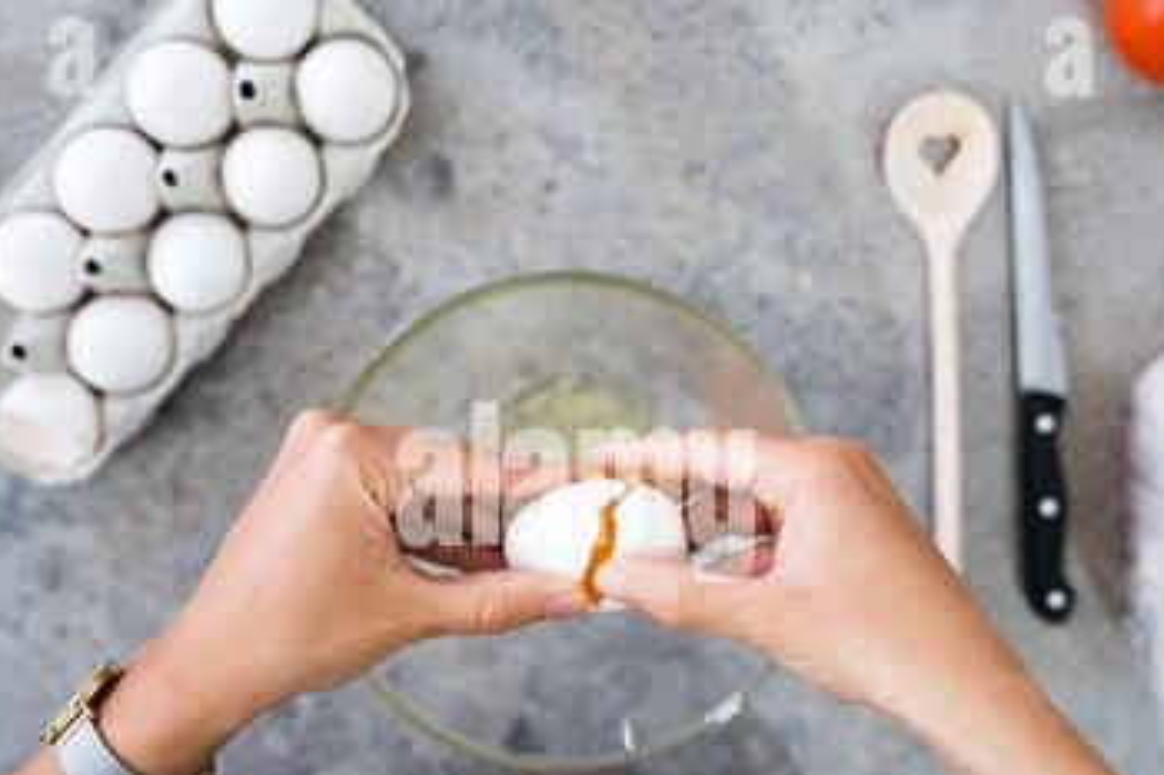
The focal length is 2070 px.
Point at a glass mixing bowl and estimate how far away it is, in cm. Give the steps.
Position in the image: (567, 394)
Edge pixels: (573, 274), (573, 766)
Span in pixels = 766 − 274 = 492 px
Real span ≈ 19.7 cm
Distance = focal length × real span ÷ span in pixels = 2070 × 19.7 ÷ 492 = 82.9 cm
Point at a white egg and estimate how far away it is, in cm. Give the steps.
Position in the image: (590, 533)
Edge pixels: (503, 540), (683, 517)
Span in pixels = √((683 − 503)² + (540 − 517)²) = 181 px
Real span ≈ 6.0 cm
Distance = focal length × real span ÷ span in pixels = 2070 × 6.0 ÷ 181 = 68.6 cm
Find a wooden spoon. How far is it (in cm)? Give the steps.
Position in the image: (942, 217)
Edge pixels: (942, 94), (956, 567)
Span in pixels = √((956 − 942)² + (567 − 94)²) = 473 px
Real span ≈ 19.0 cm
Distance = focal length × real span ÷ span in pixels = 2070 × 19.0 ÷ 473 = 83.2 cm
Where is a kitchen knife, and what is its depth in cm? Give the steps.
Position in the image: (1035, 384)
Edge pixels: (1016, 104), (1055, 623)
Span in pixels = √((1055 − 1016)² + (623 − 104)²) = 520 px
Real span ≈ 21.0 cm
Distance = focal length × real span ÷ span in pixels = 2070 × 21.0 ÷ 520 = 83.6 cm
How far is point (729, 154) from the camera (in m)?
0.84
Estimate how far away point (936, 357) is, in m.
0.83
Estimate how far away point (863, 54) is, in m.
0.84
